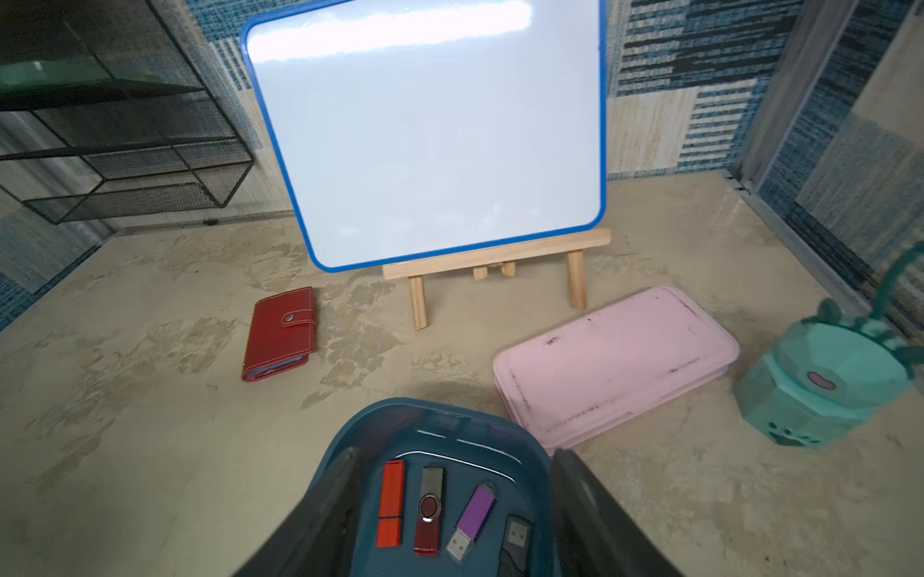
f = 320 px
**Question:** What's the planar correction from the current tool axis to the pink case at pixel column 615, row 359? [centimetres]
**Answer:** right: 13.8 cm, down: 9.4 cm

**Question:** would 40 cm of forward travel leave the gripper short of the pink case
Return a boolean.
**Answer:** false

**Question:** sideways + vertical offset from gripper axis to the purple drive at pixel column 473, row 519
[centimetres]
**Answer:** right: 1.2 cm, down: 16.7 cm

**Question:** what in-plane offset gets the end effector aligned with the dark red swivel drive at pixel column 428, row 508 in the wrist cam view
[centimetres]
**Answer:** left: 2.3 cm, down: 16.6 cm

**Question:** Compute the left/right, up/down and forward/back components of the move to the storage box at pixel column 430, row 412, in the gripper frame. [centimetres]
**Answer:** left: 2.2 cm, down: 10.5 cm, forward: 12.0 cm

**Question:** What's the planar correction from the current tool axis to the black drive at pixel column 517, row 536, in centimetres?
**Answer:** right: 4.3 cm, down: 16.9 cm

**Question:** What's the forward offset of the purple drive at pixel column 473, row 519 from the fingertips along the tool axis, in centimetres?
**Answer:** 8.2 cm

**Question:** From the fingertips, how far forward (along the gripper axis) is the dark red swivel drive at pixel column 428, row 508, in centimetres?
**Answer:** 8.9 cm

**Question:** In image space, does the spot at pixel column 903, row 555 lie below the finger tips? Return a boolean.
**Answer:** true

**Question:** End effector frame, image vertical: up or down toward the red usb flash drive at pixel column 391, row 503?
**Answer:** down

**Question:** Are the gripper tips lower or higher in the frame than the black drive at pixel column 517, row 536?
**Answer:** higher

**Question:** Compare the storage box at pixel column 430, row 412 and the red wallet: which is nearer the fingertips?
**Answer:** the storage box

